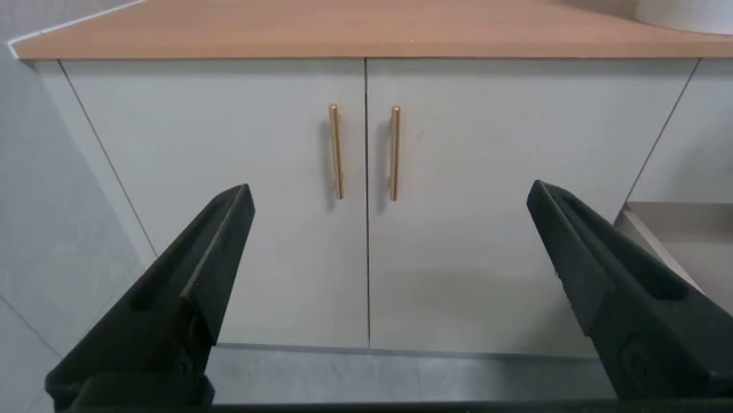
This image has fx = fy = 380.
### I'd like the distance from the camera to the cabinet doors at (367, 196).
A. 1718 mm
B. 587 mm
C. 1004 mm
B

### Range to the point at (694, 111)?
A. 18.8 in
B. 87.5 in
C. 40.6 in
A

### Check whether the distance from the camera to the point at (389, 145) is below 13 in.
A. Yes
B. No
B

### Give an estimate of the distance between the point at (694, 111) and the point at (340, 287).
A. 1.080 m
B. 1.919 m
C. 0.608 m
C

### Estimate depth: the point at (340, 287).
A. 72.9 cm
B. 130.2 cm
A

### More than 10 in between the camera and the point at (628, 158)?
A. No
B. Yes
B

